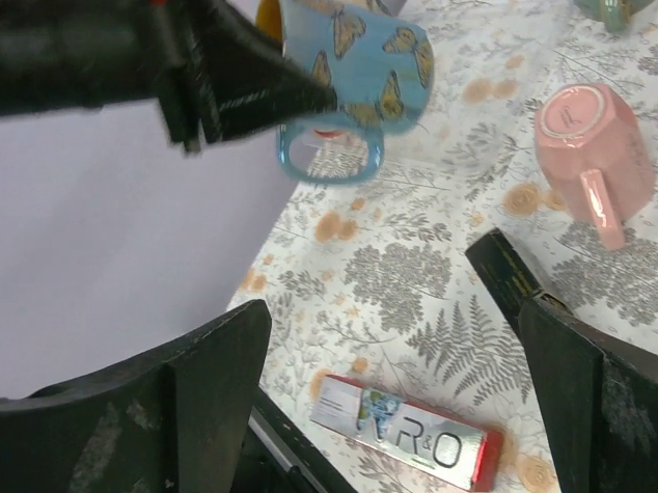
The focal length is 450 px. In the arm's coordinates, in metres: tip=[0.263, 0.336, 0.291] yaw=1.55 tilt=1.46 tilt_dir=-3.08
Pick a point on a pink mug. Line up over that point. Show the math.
Pink mug: at (598, 170)
Where the gripper would land: (609, 435)
Gap right in the picture ≈ 0.056 m, ignoring height (the point only appears left of the landing spot because of the viewpoint)
Gap up in the picture ≈ 0.168 m
Picture right, in the arm's axes = (cos(yaw), sin(yaw)) = (cos(1.55), sin(1.55)) = (0.021, 1.000)
Picture up, in the arm's axes = (-sin(yaw), cos(yaw)) = (-1.000, 0.021)
Move = gap right × picture right + gap up × picture up = 0.056 × (0.021, 1.000) + 0.168 × (-1.000, 0.021) = (-0.167, 0.060) m
Target = tip + move = (0.263, 0.336) + (-0.167, 0.060) = (0.096, 0.396) m
Distance to move = √((-0.167)² + 0.060²) = 0.177 m
Lined up before moving (within 0.02 m)? 0.177 ≥ 0.02, so no
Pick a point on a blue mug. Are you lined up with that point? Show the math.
Blue mug: at (363, 51)
Where the gripper would land: (609, 435)
Gap right in the picture ≈ -0.039 m
Gap up in the picture ≈ 0.199 m
Picture right, in the arm's axes = (cos(yaw), sin(yaw)) = (cos(1.55), sin(1.55)) = (0.021, 1.000)
Picture up, in the arm's axes = (-sin(yaw), cos(yaw)) = (-1.000, 0.021)
Move = gap right × picture right + gap up × picture up = -0.039 × (0.021, 1.000) + 0.199 × (-1.000, 0.021) = (-0.200, -0.035) m
Target = tip + move = (0.263, 0.336) + (-0.200, -0.035) = (0.063, 0.301) m
Distance to move = √((-0.200)² + (-0.035)²) = 0.203 m
Lined up (within 0.02 m)? 0.203 ≥ 0.02, so no
